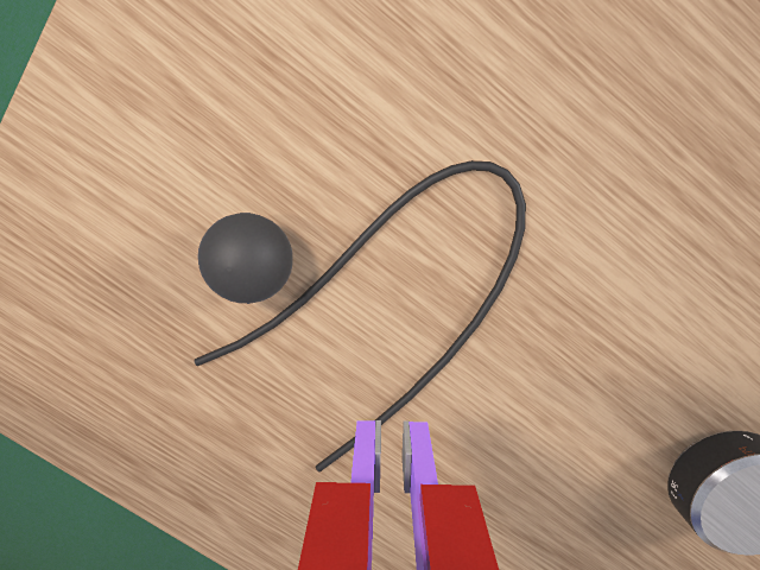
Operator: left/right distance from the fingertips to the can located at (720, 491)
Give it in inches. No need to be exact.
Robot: right 9
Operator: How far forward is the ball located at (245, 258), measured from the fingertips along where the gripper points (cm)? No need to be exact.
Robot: 7
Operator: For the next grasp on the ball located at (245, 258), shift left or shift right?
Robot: left
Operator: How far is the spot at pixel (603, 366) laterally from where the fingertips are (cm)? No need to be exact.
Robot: right 16
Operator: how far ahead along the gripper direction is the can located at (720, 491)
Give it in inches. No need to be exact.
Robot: 3
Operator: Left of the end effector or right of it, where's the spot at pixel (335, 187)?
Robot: left
